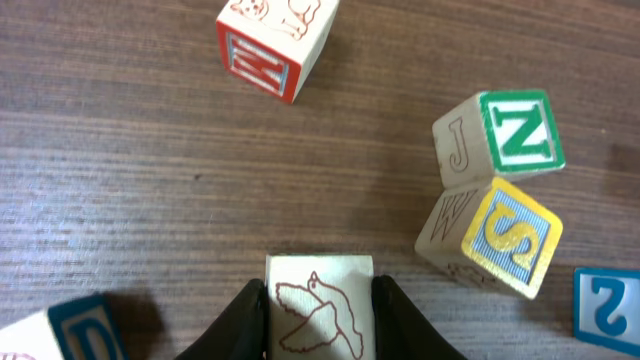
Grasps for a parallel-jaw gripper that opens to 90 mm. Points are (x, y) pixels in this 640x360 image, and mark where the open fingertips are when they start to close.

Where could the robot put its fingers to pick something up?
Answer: [[430, 171], [525, 185]]

